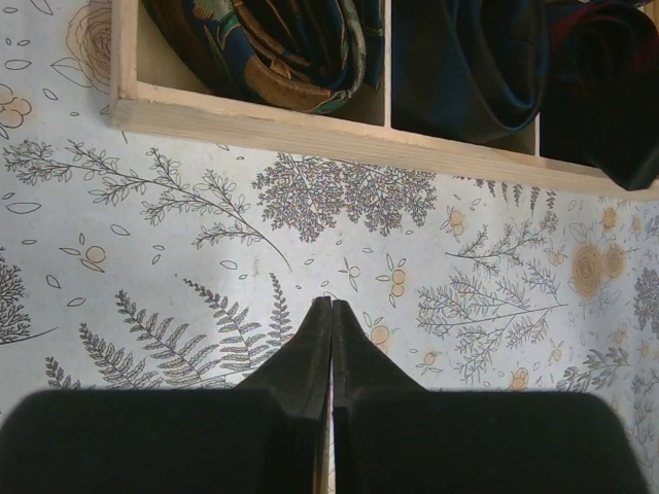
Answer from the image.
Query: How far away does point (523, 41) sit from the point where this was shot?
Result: about 219 millimetres
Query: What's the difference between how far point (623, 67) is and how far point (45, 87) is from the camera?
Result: about 92 millimetres
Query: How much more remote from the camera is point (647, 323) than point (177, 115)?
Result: about 232 millimetres
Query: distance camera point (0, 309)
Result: about 176 millimetres
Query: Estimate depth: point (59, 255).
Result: about 186 millimetres
